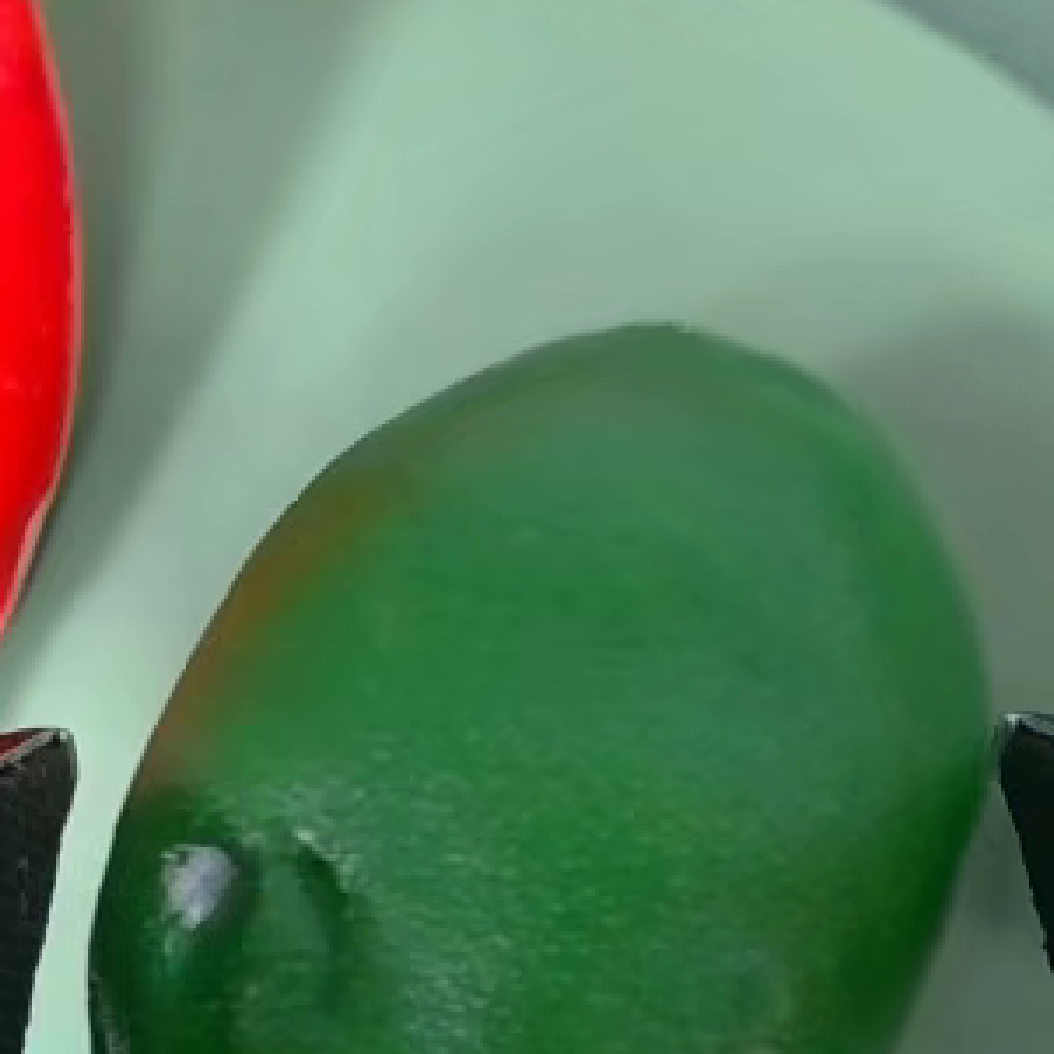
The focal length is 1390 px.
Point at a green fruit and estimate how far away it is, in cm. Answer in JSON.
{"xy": [551, 884], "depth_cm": 7.9}
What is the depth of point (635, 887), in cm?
7.9
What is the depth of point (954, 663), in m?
0.09
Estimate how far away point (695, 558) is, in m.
0.08
